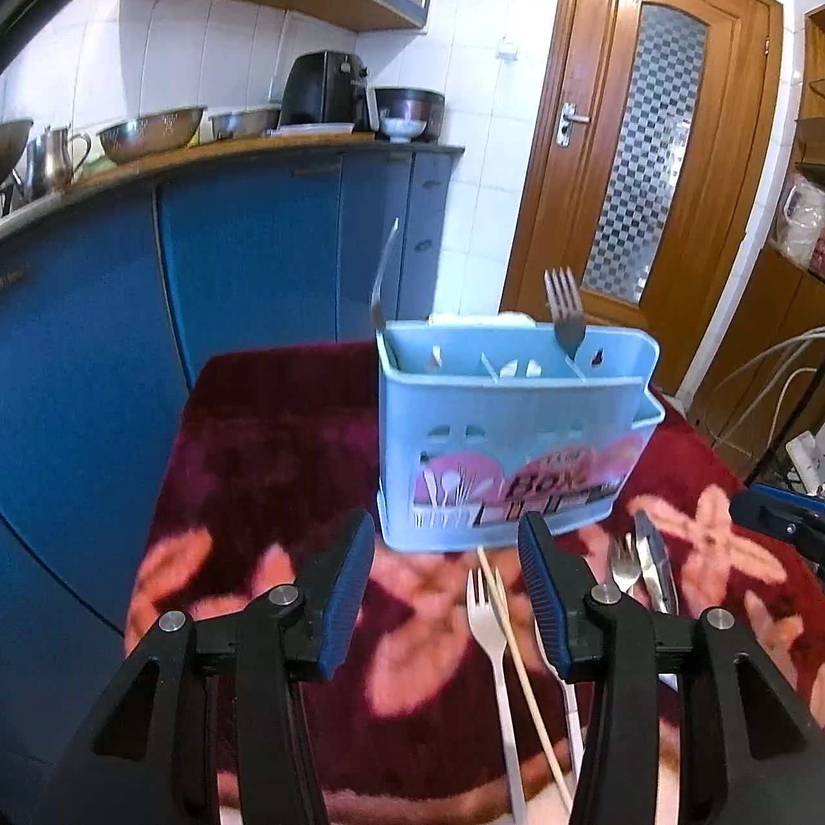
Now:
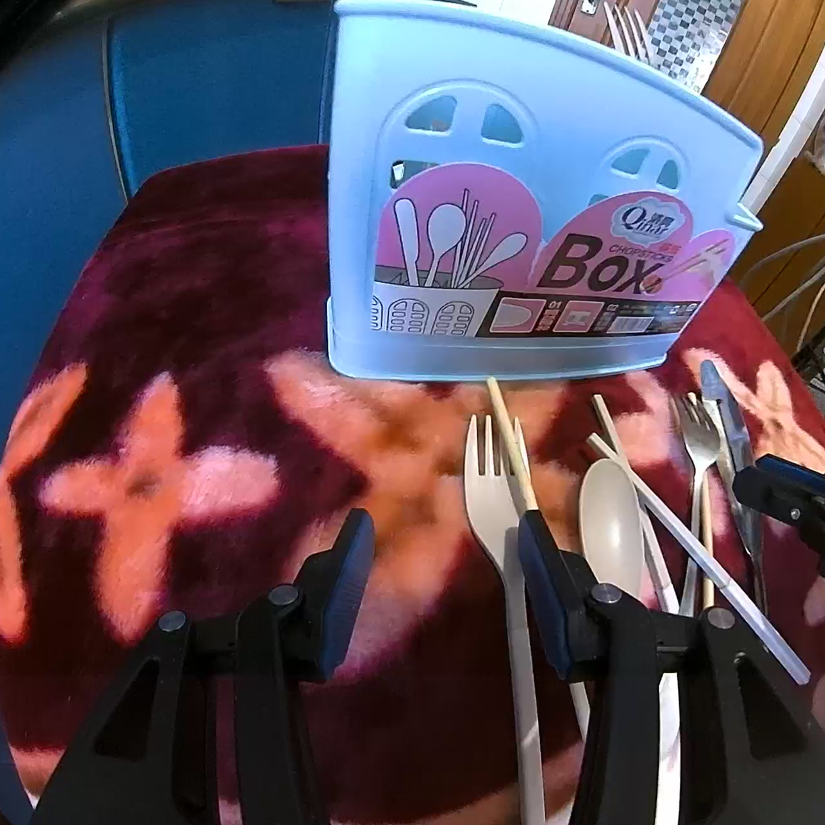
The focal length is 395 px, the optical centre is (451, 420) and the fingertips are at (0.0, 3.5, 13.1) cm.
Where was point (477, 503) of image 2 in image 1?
[475, 620]
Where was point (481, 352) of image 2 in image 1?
[476, 533]
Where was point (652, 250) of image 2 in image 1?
[572, 467]
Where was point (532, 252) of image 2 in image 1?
[498, 485]
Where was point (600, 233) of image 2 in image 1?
[535, 470]
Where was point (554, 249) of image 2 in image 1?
[510, 482]
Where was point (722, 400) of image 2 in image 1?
[650, 536]
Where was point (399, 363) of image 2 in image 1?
[429, 542]
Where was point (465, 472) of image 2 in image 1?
[467, 604]
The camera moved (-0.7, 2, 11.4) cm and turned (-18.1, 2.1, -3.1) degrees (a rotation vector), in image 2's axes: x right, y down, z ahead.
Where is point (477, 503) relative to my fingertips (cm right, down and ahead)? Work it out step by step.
Same point in image 1: (475, 620)
Lens distortion: too large to triangulate
Depth by eye ~ 13.7 cm
Right of the camera = (x - centre x) * depth / focal length = (477 - 451) * 13.7 / 395 = 0.9 cm
Down from the camera = (y - centre y) * depth / focal length = (503 - 420) * 13.7 / 395 = 2.9 cm
Offset = (right, down, depth) - fingertips = (0.9, 2.9, 13.7) - (0.0, 3.5, 13.1) = (0.9, -0.6, 0.6) cm
Would the fingertips close on that exact spot? maybe
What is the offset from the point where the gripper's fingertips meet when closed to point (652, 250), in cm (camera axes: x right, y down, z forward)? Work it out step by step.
Same point in image 1: (572, 467)
Lens distortion: too large to triangulate
Depth by eye ~ 12.4 cm
Right of the camera ~ 7.5 cm
Down from the camera ~ -6.4 cm
Offset = (right, down, depth) - fingertips = (7.5, -6.4, 12.4) - (0.0, 3.5, 13.1) = (7.5, -9.9, -0.7) cm
Would the fingertips close on that exact spot? no
